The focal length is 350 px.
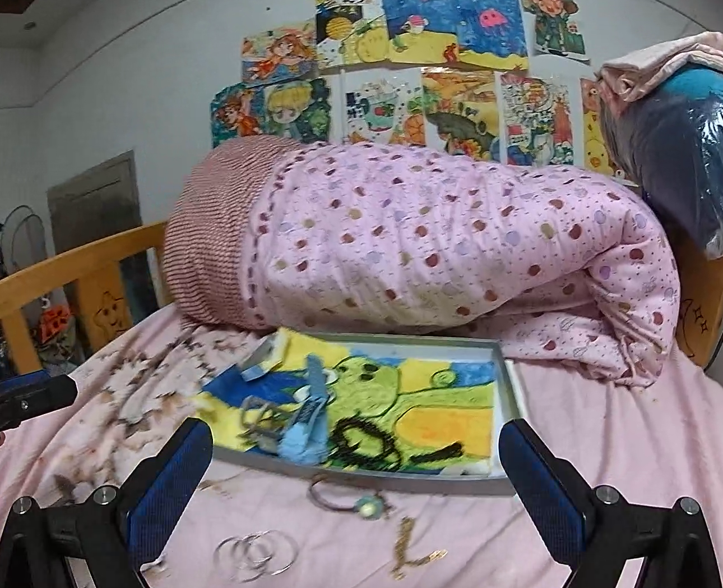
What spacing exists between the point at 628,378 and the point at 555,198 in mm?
264

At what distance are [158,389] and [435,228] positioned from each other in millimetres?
474

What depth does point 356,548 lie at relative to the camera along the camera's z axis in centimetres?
22.8

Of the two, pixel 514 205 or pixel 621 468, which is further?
pixel 514 205

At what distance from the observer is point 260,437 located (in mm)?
330

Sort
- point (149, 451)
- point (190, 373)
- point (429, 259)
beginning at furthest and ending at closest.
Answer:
1. point (190, 373)
2. point (429, 259)
3. point (149, 451)

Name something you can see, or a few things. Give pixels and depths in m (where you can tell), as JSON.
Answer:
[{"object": "rolled pink dotted quilt", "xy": [446, 235], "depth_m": 0.450}, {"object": "black bead bracelet", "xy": [367, 446]}, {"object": "blue watch", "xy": [314, 409], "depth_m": 0.327}, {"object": "gold chain", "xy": [403, 549]}, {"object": "pale bead", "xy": [369, 510], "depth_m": 0.255}, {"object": "grey tray", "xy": [510, 387], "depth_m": 0.375}]

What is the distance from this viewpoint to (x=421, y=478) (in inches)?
10.35

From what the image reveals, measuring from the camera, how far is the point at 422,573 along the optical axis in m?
0.199

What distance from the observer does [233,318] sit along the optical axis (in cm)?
60.6

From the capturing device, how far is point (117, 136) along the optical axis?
1.257 metres

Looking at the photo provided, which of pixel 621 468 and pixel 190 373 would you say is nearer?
pixel 621 468

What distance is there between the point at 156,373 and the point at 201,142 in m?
1.115

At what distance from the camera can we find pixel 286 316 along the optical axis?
1.807 ft

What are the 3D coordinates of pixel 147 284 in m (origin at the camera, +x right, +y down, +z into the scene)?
(-1.126, -0.070, 1.565)

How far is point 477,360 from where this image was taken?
0.472 m

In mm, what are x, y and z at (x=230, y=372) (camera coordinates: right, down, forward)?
(-172, 100, 420)

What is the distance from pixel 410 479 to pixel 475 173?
0.484 m
